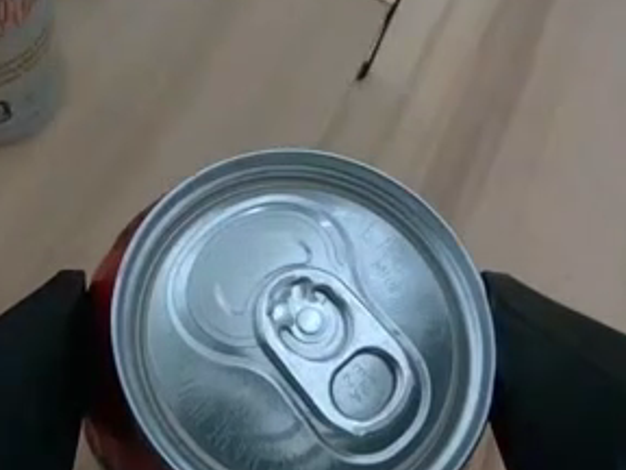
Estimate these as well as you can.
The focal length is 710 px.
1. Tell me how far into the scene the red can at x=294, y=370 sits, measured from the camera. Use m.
0.092 m.
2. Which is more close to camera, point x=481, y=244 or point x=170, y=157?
Point x=170, y=157.
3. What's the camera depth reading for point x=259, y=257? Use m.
0.098 m.
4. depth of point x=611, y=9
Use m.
0.397 m.
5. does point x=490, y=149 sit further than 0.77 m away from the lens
No.
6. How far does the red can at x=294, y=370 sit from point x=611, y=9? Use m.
0.375 m.
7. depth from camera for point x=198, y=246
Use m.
0.096 m.
